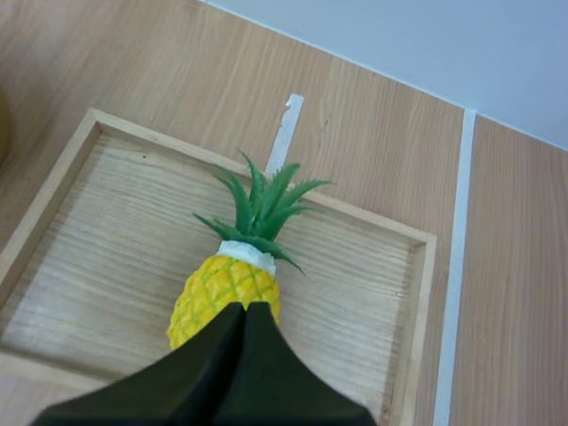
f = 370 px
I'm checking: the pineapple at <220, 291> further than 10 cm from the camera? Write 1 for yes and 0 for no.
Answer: 1
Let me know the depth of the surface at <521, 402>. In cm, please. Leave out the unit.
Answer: 26.8
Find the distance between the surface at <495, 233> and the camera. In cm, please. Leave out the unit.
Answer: 31.2
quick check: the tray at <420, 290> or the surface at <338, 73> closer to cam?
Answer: tray at <420, 290>
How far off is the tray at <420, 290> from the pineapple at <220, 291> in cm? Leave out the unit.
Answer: 14.6
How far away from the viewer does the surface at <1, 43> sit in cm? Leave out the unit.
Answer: 27.1
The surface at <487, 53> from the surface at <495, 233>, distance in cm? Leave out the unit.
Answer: 15.1
